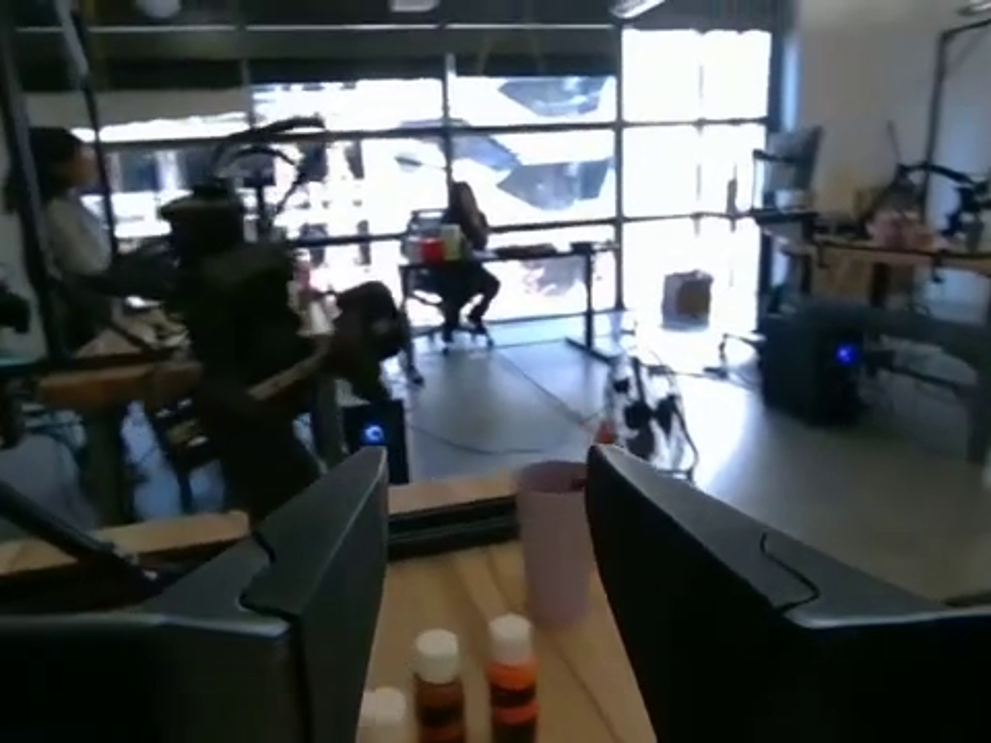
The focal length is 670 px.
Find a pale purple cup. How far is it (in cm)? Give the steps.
Position in the image: (550, 483)
Endpoints: (549, 462), (561, 625)
Size in pixels = √((561 - 549)² + (625 - 462)²) = 163 px
Physical size ≈ 14.4 cm
Distance = focal length × physical size / size in pixels = 670 × 14.4 / 163 = 59.2 cm
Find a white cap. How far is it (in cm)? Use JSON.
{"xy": [434, 642], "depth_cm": 42.9}
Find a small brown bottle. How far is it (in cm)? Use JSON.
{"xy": [438, 690], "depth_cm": 42.2}
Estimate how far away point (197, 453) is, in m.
0.43
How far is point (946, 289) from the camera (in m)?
2.99
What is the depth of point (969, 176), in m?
3.25
